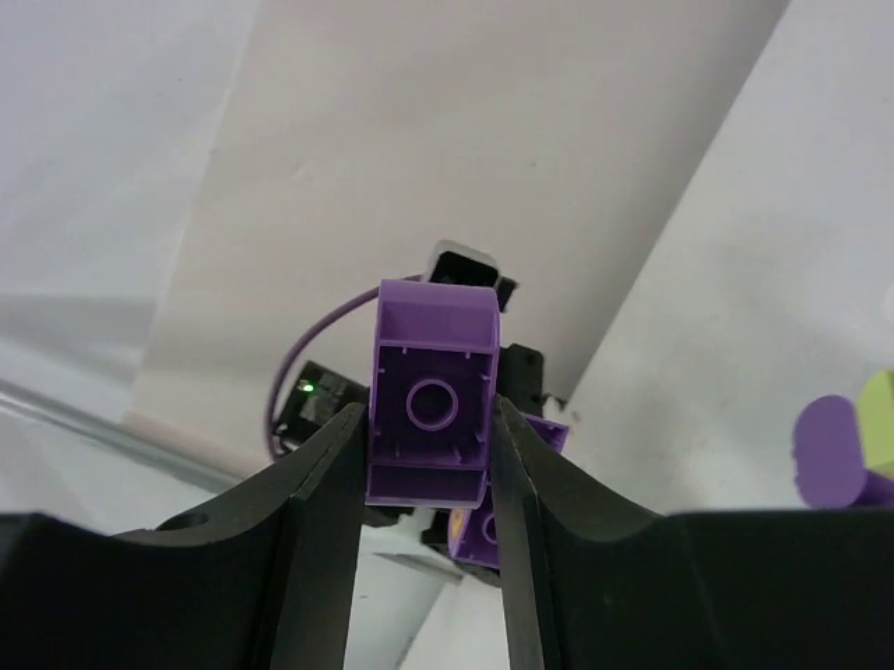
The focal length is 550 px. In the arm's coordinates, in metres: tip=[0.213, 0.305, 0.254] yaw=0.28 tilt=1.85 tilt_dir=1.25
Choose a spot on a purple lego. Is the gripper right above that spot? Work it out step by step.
Purple lego: at (436, 328)
Spot straight below the gripper: (430, 410)
Gap right in the image ≈ 0.022 m
Gap up in the image ≈ -0.004 m
Image right, in the arm's axes = (cos(yaw), sin(yaw)) = (cos(0.28), sin(0.28)) = (0.961, 0.276)
Image up, in the arm's axes = (-sin(yaw), cos(yaw)) = (-0.276, 0.961)
Move = gap right × image right + gap up × image up = 0.022 × (0.961, 0.276) + (-0.004) × (-0.276, 0.961) = (0.022, 0.002) m
Target = tip + move = (0.213, 0.305) + (0.022, 0.002) = (0.235, 0.307) m
Length of the move = √(0.022² + 0.002²) = 0.022 m
Lined up (within 0.02 m)? 0.022 ≥ 0.02, so no
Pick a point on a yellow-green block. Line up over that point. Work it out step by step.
Yellow-green block: at (873, 429)
Spot straight below the gripper: (430, 410)
Gap right in the image ≈ 0.051 m
Gap up in the image ≈ 0.094 m (measured in the arm's xy plane; from this camera angle, the point appears below the landing spot)
Image right, in the arm's axes = (cos(yaw), sin(yaw)) = (cos(0.28), sin(0.28)) = (0.961, 0.276)
Image up, in the arm's axes = (-sin(yaw), cos(yaw)) = (-0.276, 0.961)
Move = gap right × image right + gap up × image up = 0.051 × (0.961, 0.276) + 0.094 × (-0.276, 0.961) = (0.023, 0.104) m
Target = tip + move = (0.213, 0.305) + (0.023, 0.104) = (0.236, 0.409) m
Length of the move = √(0.023² + 0.104²) = 0.107 m
Already lined up (within 0.02 m)? 0.107 ≥ 0.02, so no
